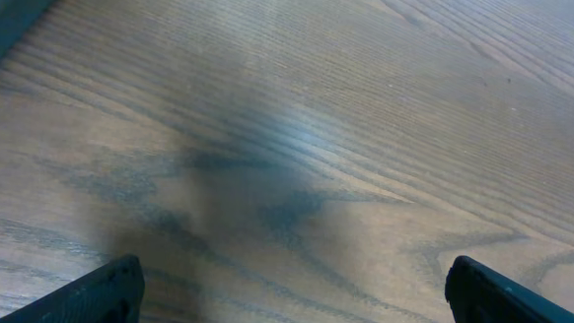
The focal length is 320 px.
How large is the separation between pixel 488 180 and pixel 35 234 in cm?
32.0

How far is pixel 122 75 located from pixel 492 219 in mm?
295

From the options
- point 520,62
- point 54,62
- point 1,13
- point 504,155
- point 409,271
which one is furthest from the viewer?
point 520,62

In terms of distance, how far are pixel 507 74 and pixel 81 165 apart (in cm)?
38.8

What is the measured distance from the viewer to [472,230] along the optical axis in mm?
248

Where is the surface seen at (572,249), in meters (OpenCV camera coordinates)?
(0.252, 0.078, 0.275)

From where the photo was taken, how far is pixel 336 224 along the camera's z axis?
214mm

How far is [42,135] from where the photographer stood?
17.6 centimetres

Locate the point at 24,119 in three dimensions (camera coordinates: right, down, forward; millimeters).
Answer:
(-143, -23, 175)

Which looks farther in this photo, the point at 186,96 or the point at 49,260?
the point at 186,96

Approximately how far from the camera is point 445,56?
306 millimetres

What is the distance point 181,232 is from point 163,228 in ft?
0.034

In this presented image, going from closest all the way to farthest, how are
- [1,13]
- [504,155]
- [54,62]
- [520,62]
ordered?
[1,13], [54,62], [504,155], [520,62]

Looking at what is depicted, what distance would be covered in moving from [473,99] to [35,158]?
1.121 ft

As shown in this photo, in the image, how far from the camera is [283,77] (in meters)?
0.238

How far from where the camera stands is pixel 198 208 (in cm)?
18.9

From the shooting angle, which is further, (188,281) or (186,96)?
(186,96)

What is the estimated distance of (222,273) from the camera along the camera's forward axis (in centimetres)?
18.2

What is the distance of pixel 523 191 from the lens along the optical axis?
280 millimetres

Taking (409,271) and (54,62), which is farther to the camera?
(409,271)

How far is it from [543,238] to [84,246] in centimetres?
34.3

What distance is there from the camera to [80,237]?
0.167 metres

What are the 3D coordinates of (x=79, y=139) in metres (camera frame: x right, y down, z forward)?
(-0.117, -0.013, 0.181)
